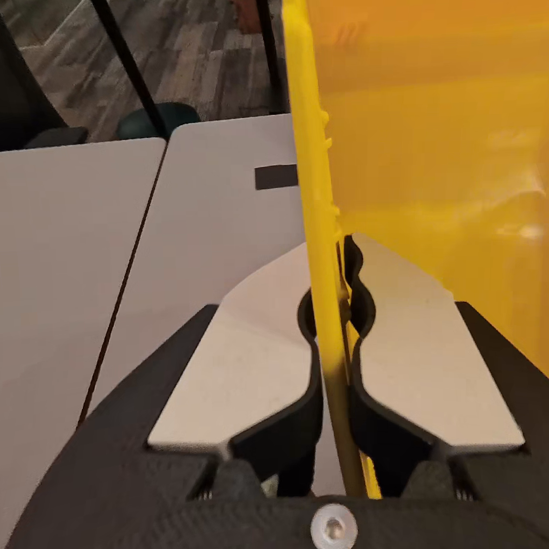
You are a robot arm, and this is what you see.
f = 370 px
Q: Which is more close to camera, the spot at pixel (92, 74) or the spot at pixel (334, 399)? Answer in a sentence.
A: The closer one is the spot at pixel (334, 399).
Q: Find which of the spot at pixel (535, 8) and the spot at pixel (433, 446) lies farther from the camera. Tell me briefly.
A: The spot at pixel (535, 8).
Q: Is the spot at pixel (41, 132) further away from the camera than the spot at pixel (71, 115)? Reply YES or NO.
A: NO
